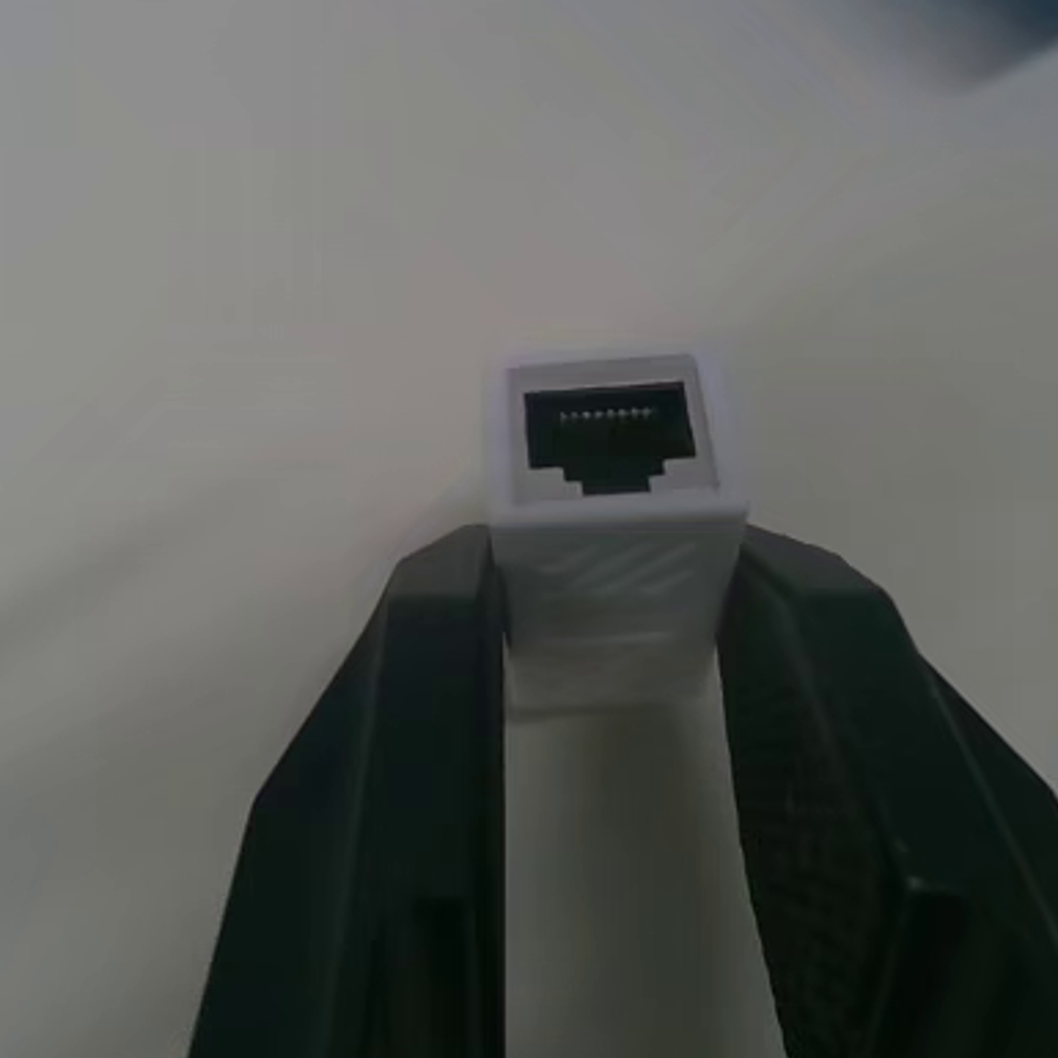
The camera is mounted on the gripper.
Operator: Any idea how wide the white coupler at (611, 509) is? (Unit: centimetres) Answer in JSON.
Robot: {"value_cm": 1.9}
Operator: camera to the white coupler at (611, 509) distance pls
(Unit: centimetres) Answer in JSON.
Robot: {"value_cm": 8.4}
